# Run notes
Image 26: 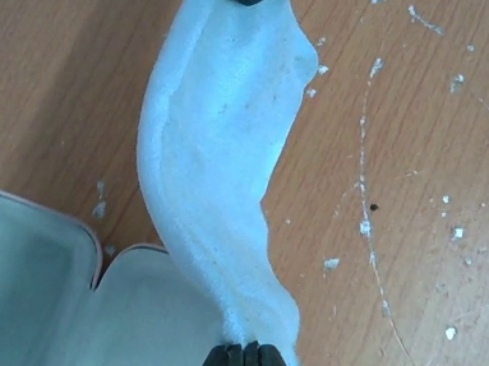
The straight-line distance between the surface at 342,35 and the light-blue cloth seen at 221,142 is 10.7 cm.
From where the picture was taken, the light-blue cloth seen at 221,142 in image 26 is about 15.0 cm away.
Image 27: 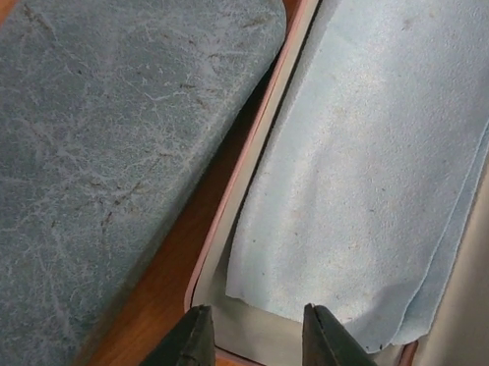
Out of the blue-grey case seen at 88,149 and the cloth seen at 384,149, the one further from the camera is the cloth.
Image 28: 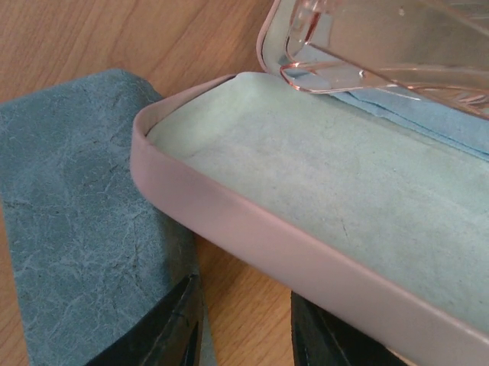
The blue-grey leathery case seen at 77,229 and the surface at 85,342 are 4.2 cm apart.
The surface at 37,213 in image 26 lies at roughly 17.3 cm from the camera.
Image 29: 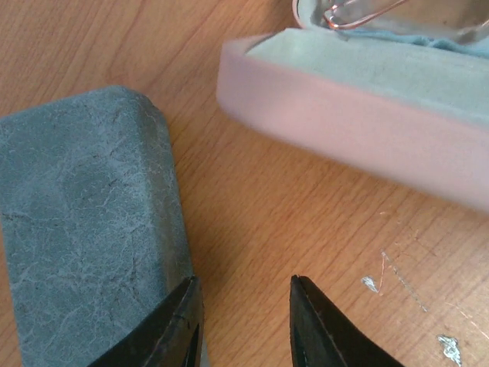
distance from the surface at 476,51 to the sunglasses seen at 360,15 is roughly 4.5 cm
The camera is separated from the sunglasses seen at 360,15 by 12.3 cm.
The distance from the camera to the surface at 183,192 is 13.8 cm.
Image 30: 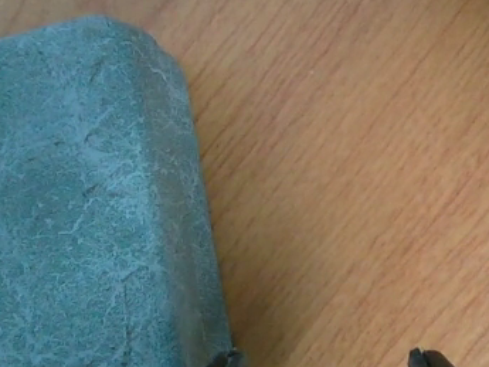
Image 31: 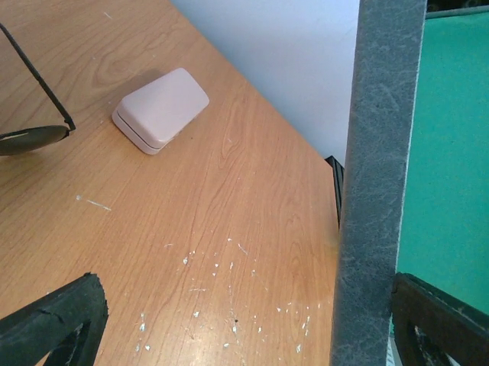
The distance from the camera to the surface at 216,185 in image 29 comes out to 13.5 cm.
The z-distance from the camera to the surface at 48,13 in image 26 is 21.6 cm.
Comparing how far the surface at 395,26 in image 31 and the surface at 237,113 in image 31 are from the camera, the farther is the surface at 237,113 in image 31.
